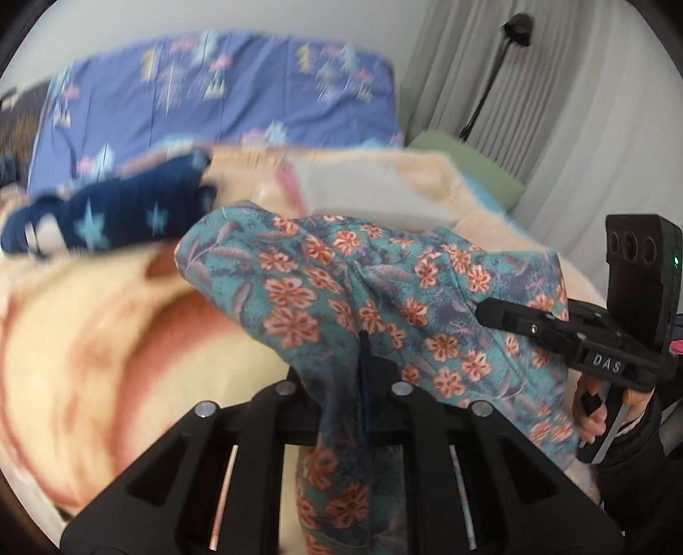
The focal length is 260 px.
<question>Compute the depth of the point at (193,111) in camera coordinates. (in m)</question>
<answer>Roughly 0.660 m.</answer>
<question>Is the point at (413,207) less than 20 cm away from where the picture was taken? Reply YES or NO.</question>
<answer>NO.</answer>
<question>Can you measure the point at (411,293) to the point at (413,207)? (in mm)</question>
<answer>About 243 mm, straight-line.</answer>
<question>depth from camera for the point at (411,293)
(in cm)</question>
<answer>That's 15.0 cm.</answer>
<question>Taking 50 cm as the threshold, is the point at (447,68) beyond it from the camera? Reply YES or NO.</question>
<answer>YES.</answer>
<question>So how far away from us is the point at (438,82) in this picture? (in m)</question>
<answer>Roughly 1.078 m.</answer>
